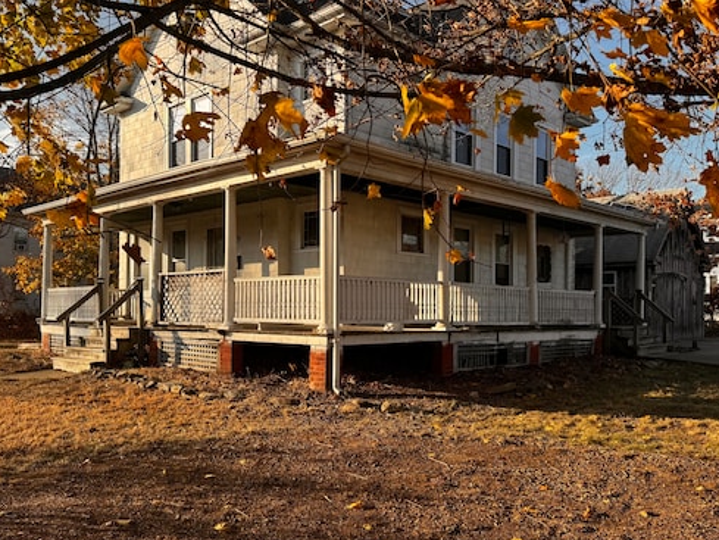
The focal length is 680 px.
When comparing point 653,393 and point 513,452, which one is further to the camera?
point 653,393

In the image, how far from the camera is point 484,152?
58.5 feet

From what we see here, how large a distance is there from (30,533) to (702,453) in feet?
22.0

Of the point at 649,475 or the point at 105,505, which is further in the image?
the point at 649,475

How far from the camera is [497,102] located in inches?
134

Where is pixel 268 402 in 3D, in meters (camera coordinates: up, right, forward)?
(-2.08, -1.43, 10.51)

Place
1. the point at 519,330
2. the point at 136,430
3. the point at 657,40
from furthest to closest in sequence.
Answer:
the point at 519,330 → the point at 136,430 → the point at 657,40

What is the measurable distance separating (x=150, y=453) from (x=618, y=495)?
466 cm

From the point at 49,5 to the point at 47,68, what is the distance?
1890 mm

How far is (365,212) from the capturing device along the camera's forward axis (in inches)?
605

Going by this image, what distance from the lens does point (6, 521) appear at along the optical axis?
488cm

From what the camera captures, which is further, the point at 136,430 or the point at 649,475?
the point at 136,430

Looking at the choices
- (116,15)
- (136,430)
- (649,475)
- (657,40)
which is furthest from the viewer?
(136,430)

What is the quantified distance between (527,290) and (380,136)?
486 cm

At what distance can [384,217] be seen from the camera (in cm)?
1579

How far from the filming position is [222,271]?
45.9 ft

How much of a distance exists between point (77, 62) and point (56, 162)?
213cm

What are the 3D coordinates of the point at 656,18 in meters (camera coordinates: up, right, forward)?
(1.64, 1.94, 4.54)

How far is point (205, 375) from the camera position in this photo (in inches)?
518

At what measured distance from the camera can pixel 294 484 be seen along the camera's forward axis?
596 centimetres

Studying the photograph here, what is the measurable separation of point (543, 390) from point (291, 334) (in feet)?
16.1

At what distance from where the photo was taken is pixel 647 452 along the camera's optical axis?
24.7ft

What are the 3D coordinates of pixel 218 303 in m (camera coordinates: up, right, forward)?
(-0.69, -2.87, 13.70)
